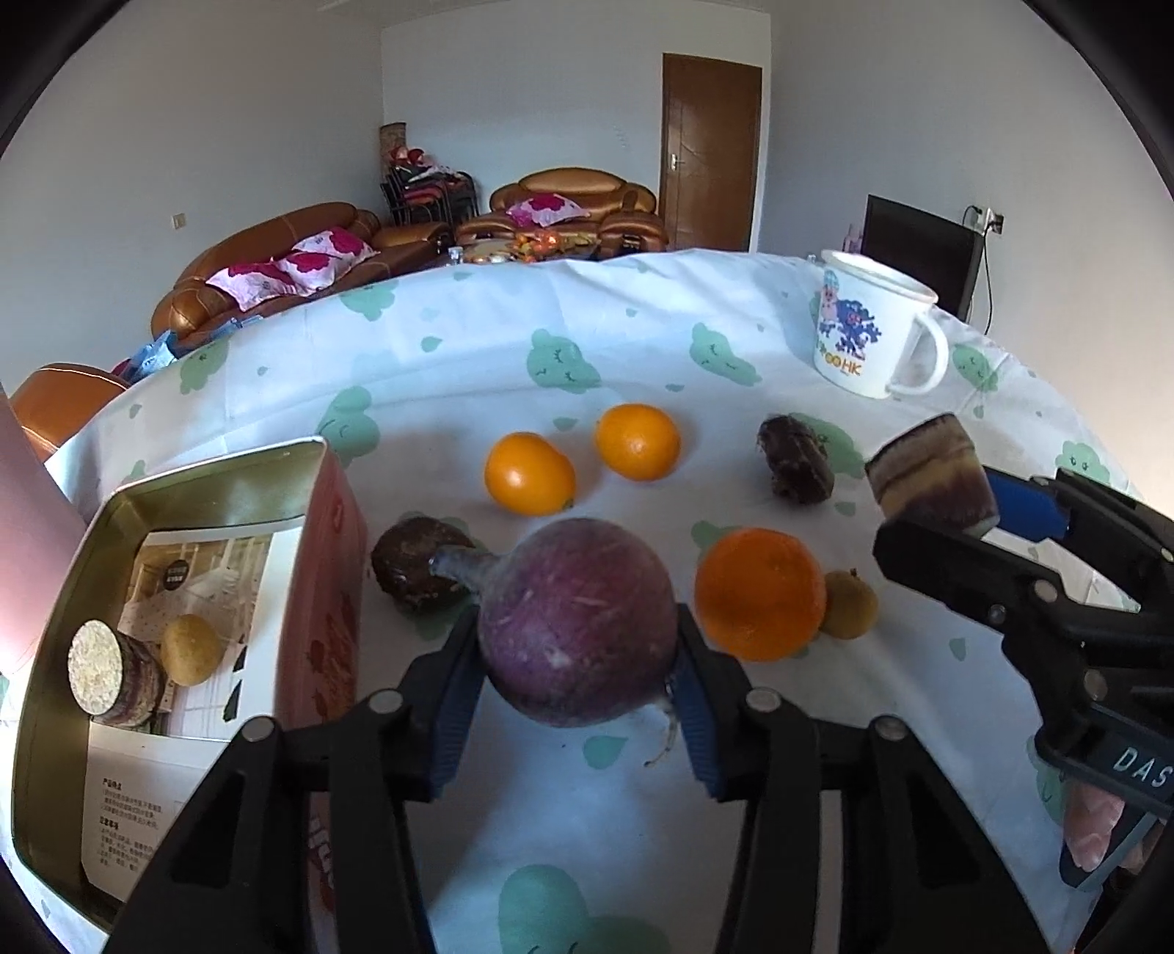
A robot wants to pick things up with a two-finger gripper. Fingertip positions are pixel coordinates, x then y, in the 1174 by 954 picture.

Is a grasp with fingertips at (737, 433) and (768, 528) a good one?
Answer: No

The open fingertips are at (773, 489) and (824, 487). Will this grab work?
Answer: No

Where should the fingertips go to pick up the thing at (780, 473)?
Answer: [[729, 450], [849, 502]]

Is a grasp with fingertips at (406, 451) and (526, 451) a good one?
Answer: No

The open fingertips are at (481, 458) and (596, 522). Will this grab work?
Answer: Yes

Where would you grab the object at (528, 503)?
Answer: [[462, 486], [602, 488]]

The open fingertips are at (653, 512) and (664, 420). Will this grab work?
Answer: Yes

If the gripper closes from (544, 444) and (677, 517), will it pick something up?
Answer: No

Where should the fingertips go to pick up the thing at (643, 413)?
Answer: [[574, 426], [700, 495]]

